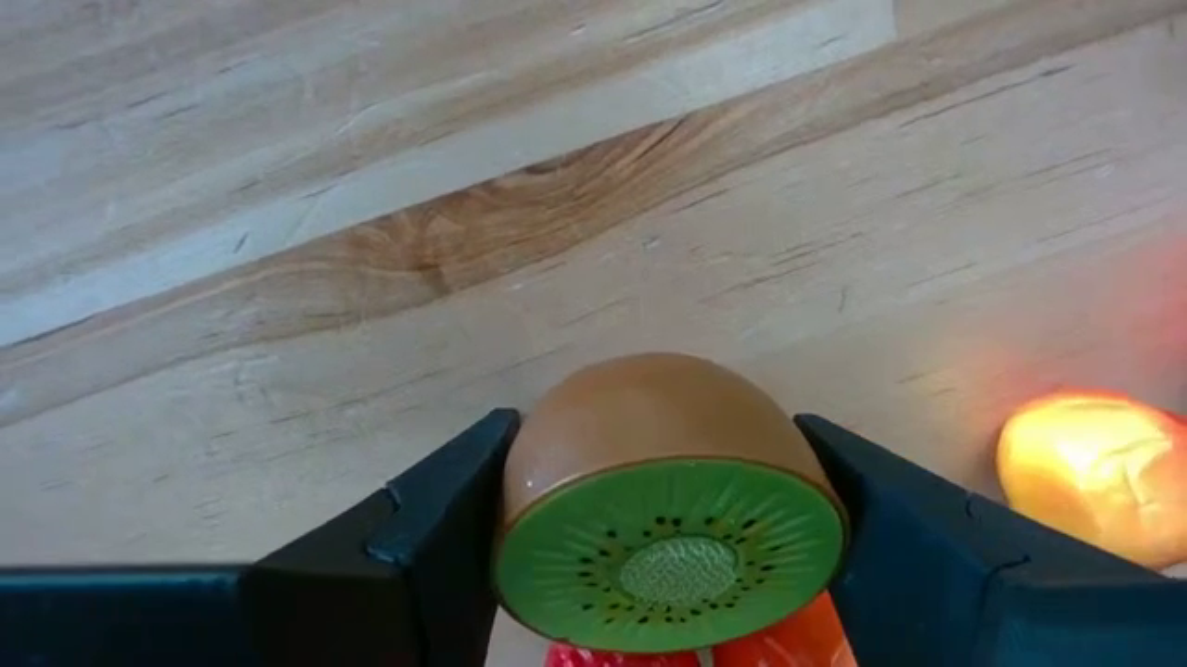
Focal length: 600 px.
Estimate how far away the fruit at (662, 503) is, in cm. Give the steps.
True size ~ 4.2 cm
Edge pixels: (505, 503), (835, 503)
Apparent size = 835 - 505 = 330 px
Distance from the camera = focal length * true size / apparent size = 600 * 4.2 / 330 = 7.6 cm
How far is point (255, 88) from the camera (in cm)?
8.4
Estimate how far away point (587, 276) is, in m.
0.10
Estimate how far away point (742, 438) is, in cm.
7.4
